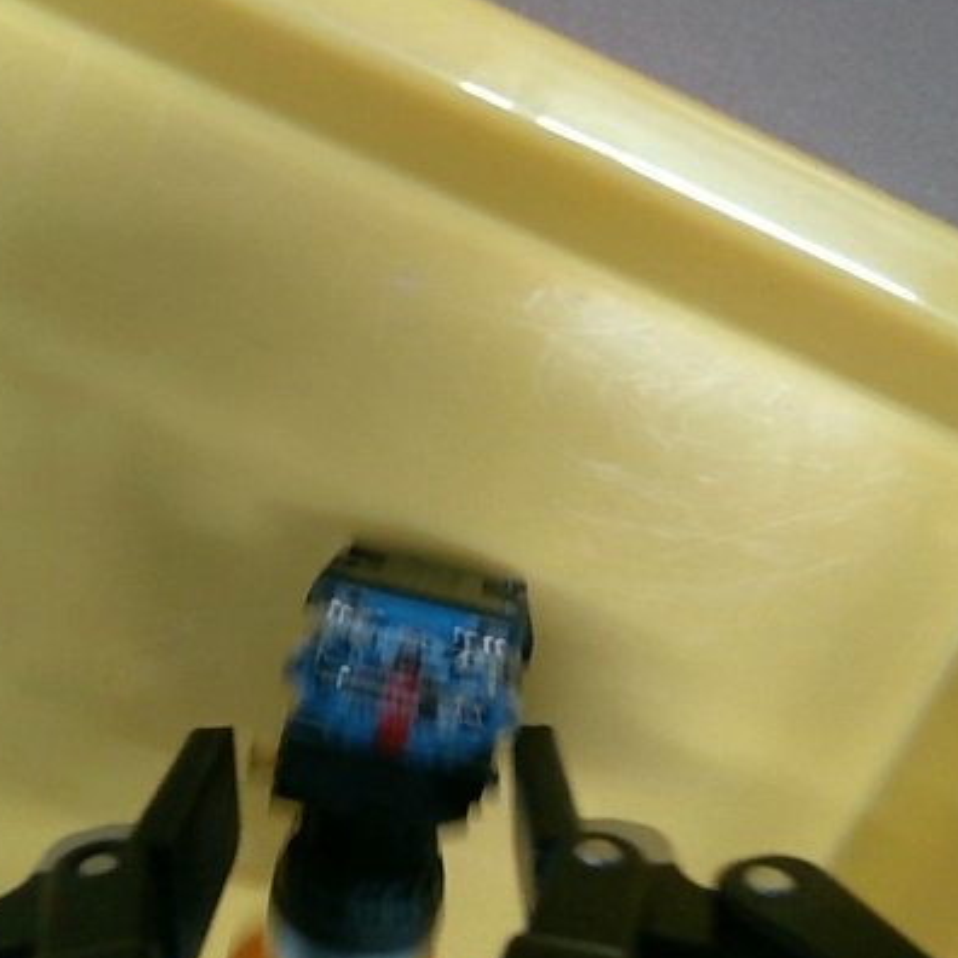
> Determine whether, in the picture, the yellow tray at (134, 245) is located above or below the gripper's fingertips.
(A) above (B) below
A
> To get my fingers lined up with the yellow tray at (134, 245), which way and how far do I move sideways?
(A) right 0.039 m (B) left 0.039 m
B
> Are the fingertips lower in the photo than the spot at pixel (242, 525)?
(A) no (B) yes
B
